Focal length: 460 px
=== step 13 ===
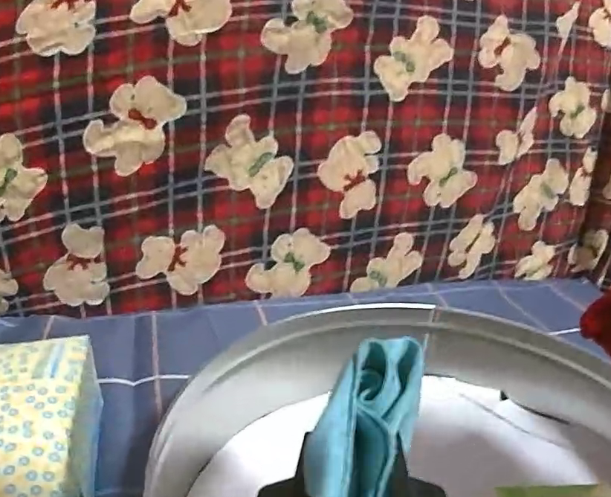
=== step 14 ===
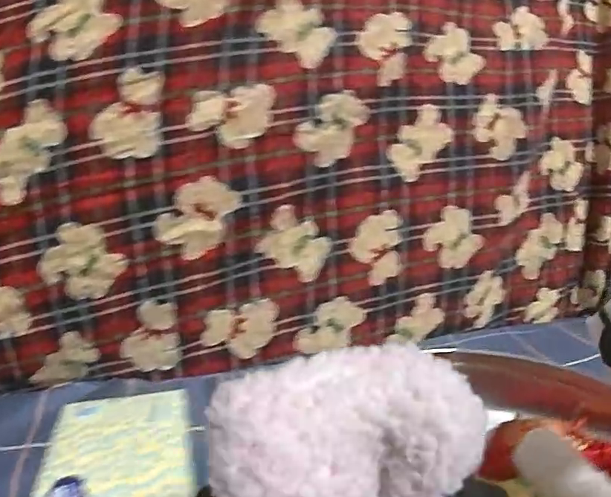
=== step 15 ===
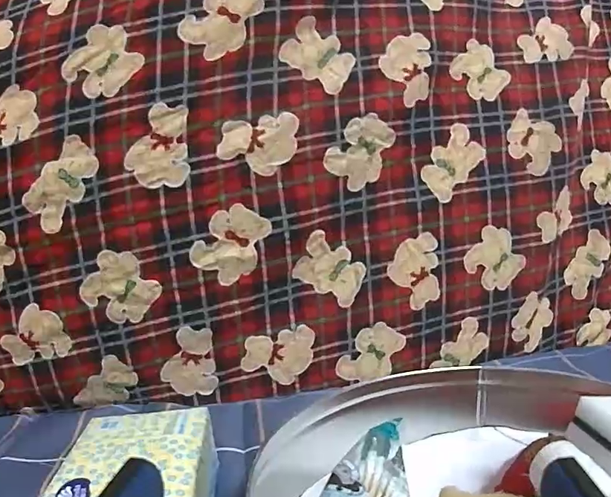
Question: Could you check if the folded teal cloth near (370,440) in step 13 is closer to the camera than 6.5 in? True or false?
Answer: True.

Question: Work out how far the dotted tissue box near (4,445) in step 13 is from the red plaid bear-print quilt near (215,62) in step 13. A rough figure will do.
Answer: 11 in.

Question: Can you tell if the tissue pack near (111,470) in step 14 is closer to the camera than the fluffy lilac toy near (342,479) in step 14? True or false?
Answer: False.

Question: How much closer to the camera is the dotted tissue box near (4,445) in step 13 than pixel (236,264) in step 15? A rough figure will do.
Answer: 11 in.

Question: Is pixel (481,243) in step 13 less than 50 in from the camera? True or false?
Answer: True.

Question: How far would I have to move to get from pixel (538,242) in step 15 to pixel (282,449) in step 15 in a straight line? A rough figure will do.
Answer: 15 in.

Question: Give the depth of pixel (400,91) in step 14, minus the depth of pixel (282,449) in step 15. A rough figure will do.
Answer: 9 in.

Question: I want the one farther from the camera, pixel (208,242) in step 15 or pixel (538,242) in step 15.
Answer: Pixel (538,242) in step 15.

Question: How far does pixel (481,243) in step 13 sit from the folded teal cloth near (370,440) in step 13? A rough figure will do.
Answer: 17 in.

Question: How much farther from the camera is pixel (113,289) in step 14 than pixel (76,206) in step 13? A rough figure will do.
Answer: 3 in.

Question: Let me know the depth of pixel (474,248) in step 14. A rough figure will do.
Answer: 20 in.

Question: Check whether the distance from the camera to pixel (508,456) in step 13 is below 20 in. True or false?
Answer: True.

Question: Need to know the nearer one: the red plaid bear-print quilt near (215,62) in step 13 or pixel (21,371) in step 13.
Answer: Pixel (21,371) in step 13.

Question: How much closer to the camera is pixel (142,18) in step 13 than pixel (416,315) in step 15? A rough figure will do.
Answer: 7 in.

